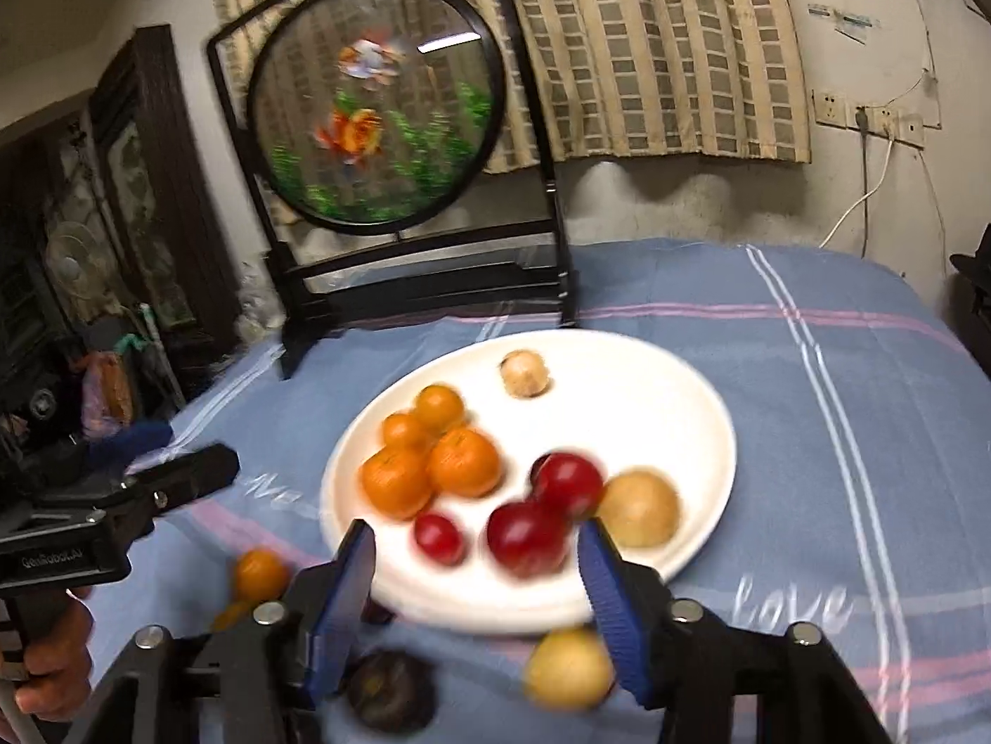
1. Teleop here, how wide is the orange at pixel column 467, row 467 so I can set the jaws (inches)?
About 1.8 in, judging by the image.
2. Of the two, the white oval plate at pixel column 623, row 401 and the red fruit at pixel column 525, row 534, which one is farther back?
The white oval plate is more distant.
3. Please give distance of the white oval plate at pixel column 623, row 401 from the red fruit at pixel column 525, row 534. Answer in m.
Somewhere around 0.148 m.
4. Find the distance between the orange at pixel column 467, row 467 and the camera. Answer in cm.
Close to 25.1 cm.
